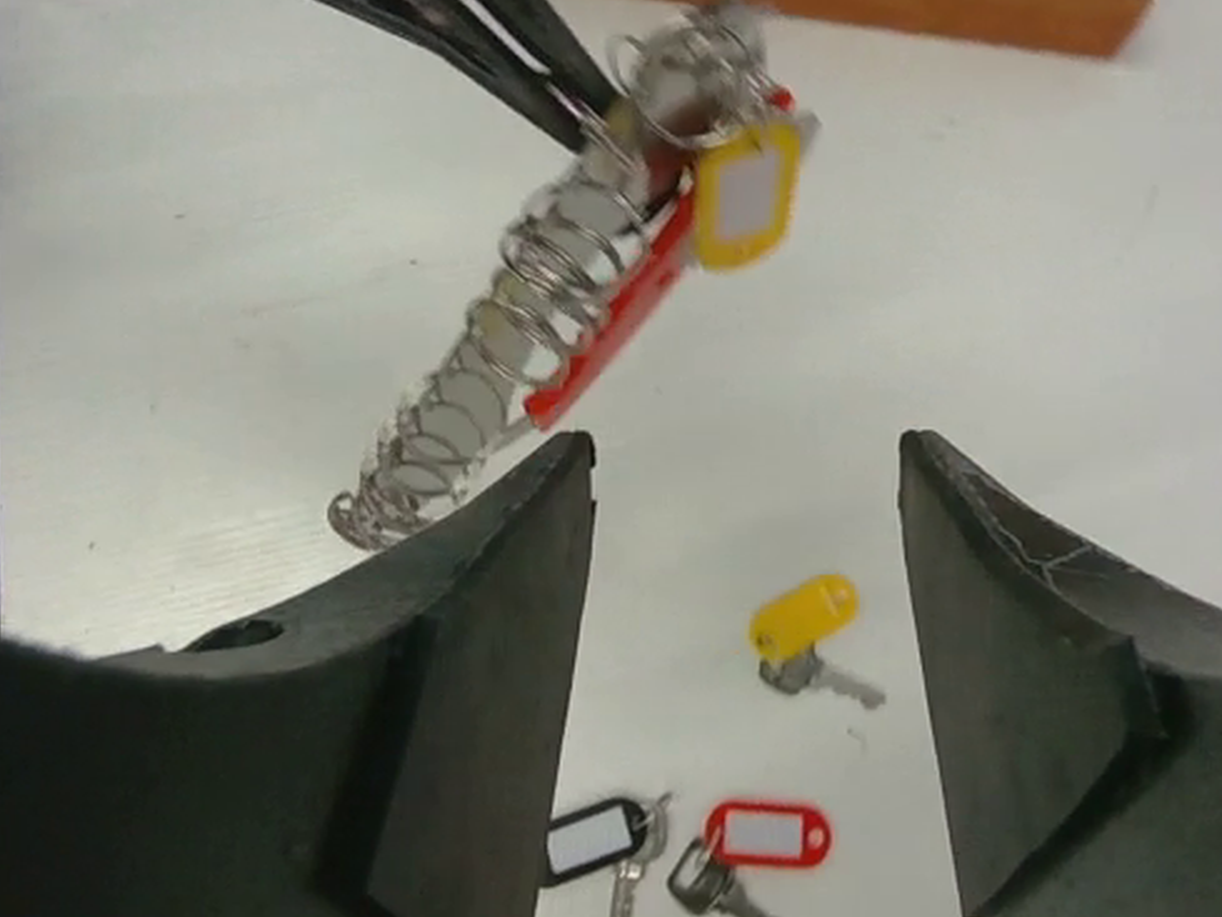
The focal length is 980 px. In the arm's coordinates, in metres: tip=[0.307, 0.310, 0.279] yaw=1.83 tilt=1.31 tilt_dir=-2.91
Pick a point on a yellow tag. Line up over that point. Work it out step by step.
Yellow tag: at (790, 623)
Going straight down, the gripper lands at: (664, 649)
Error right in the picture ≈ 0.051 m
Error up in the picture ≈ 0.010 m
Picture right, in the arm's axes = (cos(yaw), sin(yaw)) = (cos(1.83), sin(1.83)) = (-0.256, 0.967)
Picture up, in the arm's axes = (-sin(yaw), cos(yaw)) = (-0.967, -0.256)
Move = error right × picture right + error up × picture up = 0.051 × (-0.256, 0.967) + 0.010 × (-0.967, -0.256) = (-0.023, 0.047) m
Goal = tip + move = (0.307, 0.310) + (-0.023, 0.047) = (0.284, 0.357) m
Length of the move = √((-0.023)² + 0.047²) = 0.052 m
Already lined up (within 0.02 m)? 0.052 ≥ 0.02, so no
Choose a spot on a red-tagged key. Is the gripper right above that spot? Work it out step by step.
Red-tagged key: at (745, 833)
Going straight down, the gripper lands at: (664, 649)
Error right in the picture ≈ 0.034 m
Error up in the picture ≈ -0.067 m
Picture right, in the arm's axes = (cos(yaw), sin(yaw)) = (cos(1.83), sin(1.83)) = (-0.256, 0.967)
Picture up, in the arm's axes = (-sin(yaw), cos(yaw)) = (-0.967, -0.256)
Move = error right × picture right + error up × picture up = 0.034 × (-0.256, 0.967) + (-0.067) × (-0.967, -0.256) = (0.056, 0.050) m
Goal = tip + move = (0.307, 0.310) + (0.056, 0.050) = (0.363, 0.360) m
Length of the move = √(0.056² + 0.050²) = 0.075 m
Lined up (within 0.02 m)? 0.075 ≥ 0.02, so no
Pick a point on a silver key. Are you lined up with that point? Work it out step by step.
Silver key: at (800, 673)
Going straight down, the gripper lands at: (664, 649)
Error right in the picture ≈ 0.056 m
Error up in the picture ≈ -0.009 m
Picture right, in the arm's axes = (cos(yaw), sin(yaw)) = (cos(1.83), sin(1.83)) = (-0.256, 0.967)
Picture up, in the arm's axes = (-sin(yaw), cos(yaw)) = (-0.967, -0.256)
Move = error right × picture right + error up × picture up = 0.056 × (-0.256, 0.967) + (-0.009) × (-0.967, -0.256) = (-0.006, 0.056) m
Goal = tip + move = (0.307, 0.310) + (-0.006, 0.056) = (0.301, 0.366) m
Length of the move = √((-0.006)² + 0.056²) = 0.056 m
Lined up (within 0.02 m)? 0.056 ≥ 0.02, so no
